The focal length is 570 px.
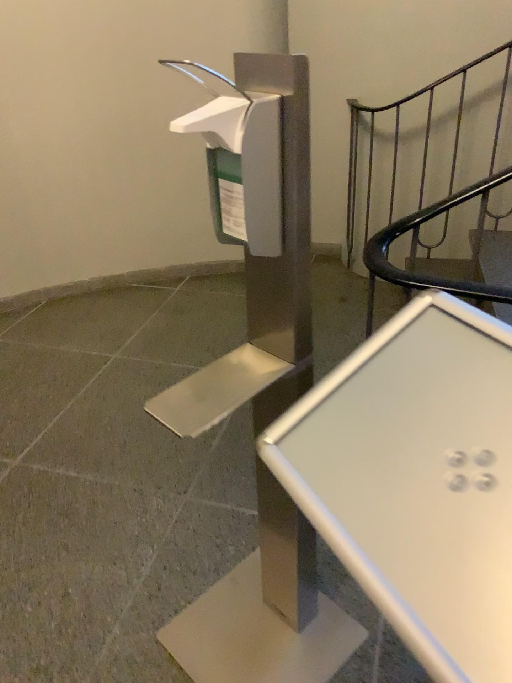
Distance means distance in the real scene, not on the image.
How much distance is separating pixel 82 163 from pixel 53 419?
140cm

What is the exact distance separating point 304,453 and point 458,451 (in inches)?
7.2

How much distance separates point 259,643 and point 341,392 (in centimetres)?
102

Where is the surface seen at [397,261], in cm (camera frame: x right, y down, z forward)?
(82, -42, 324)

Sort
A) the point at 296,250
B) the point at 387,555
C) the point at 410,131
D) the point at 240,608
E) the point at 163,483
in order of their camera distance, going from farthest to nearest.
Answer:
the point at 410,131
the point at 163,483
the point at 240,608
the point at 296,250
the point at 387,555

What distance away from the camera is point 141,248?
10.8 ft

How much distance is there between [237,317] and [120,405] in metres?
0.86

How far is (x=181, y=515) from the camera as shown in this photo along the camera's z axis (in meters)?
1.82

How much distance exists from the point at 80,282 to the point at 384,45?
6.81 ft

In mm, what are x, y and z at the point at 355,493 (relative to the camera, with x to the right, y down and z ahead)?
(111, 177, 629)

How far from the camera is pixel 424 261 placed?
3.17 meters

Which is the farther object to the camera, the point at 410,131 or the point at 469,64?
the point at 410,131

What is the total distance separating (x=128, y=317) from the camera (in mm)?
2975

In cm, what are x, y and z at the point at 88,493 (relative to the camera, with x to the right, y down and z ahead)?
(-57, 54, 192)

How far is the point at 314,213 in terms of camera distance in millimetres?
3561

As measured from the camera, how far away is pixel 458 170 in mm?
3094

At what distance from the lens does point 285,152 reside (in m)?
0.86

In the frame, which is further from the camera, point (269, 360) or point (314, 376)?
point (314, 376)

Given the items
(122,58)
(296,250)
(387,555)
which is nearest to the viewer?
(387,555)

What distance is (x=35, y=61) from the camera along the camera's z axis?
2664 millimetres

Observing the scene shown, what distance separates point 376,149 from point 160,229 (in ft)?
4.28

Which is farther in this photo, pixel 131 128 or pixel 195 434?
pixel 131 128

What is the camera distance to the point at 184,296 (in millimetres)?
3172
